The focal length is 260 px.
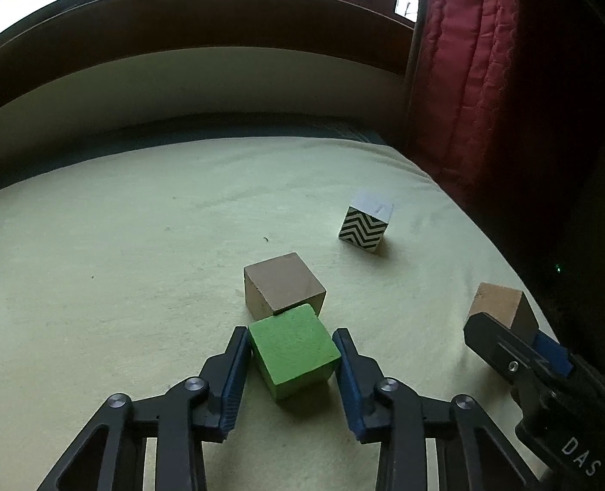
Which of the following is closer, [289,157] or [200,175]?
[200,175]

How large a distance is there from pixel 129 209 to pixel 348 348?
0.613 ft

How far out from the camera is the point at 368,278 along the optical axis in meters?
0.170

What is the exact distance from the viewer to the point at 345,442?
0.093 m

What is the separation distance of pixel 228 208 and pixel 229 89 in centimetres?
26.9

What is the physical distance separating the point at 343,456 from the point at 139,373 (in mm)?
103

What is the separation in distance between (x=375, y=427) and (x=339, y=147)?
31.7 centimetres

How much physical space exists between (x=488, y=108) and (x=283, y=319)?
0.363 meters

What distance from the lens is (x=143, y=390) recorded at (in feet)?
0.303

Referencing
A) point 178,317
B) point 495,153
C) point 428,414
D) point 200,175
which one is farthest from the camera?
point 495,153

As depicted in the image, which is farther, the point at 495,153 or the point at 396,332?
the point at 495,153

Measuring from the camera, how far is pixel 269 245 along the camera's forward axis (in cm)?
17.5

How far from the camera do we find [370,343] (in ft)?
0.446

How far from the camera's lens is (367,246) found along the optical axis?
0.619 ft

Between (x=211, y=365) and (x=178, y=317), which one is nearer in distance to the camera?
(x=211, y=365)

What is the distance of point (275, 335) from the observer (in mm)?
101

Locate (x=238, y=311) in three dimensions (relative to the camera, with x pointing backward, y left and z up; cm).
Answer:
(-13.5, 3.4, -3.5)

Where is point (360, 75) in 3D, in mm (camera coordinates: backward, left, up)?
(-400, -108, 308)

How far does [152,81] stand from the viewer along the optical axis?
0.286m

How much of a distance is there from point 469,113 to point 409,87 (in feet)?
0.410

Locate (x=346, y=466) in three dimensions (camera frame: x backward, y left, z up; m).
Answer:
(-0.085, -0.021, -0.096)

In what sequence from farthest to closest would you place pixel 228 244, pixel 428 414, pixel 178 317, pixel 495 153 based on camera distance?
1. pixel 495 153
2. pixel 228 244
3. pixel 178 317
4. pixel 428 414

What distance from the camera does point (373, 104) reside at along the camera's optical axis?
447mm
